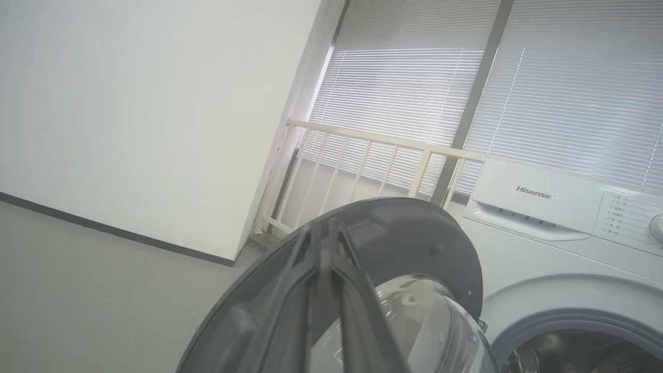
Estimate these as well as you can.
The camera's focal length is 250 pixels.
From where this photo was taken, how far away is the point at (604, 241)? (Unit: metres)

~0.395 metres

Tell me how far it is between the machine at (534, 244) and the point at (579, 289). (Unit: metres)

~0.098 metres

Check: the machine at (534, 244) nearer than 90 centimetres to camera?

yes

